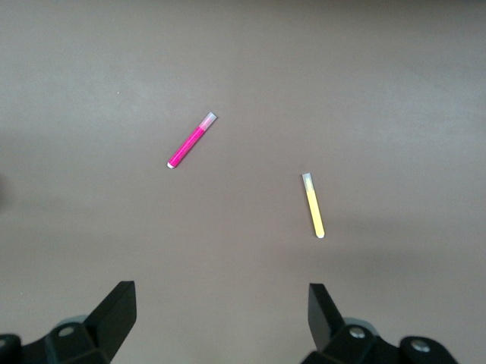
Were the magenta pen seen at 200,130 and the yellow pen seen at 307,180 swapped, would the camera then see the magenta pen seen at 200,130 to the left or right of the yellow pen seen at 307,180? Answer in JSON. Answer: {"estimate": "right"}
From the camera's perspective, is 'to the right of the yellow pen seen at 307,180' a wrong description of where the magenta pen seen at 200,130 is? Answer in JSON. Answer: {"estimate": "yes"}
